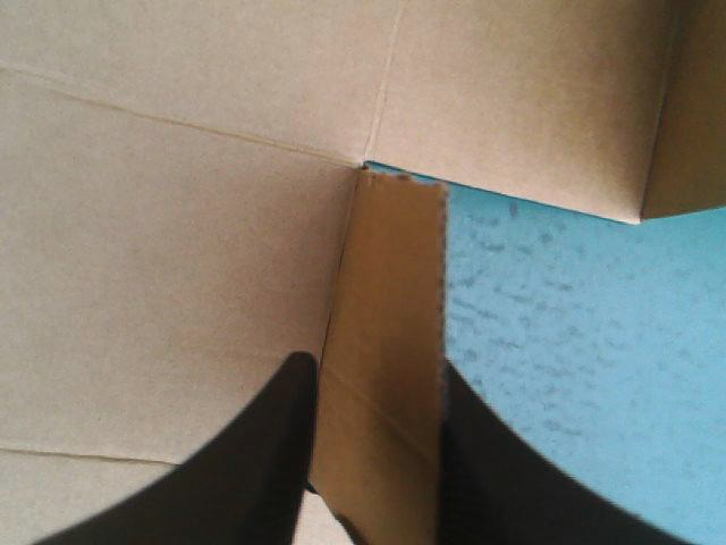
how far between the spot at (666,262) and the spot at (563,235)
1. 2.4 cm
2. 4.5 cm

2

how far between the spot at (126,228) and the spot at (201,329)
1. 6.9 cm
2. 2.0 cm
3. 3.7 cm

3

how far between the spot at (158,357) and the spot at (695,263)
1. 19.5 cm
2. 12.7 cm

1

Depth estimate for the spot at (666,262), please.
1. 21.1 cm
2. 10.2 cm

1

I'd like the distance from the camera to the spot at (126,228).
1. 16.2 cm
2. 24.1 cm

1

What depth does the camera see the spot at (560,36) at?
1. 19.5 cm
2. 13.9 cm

1

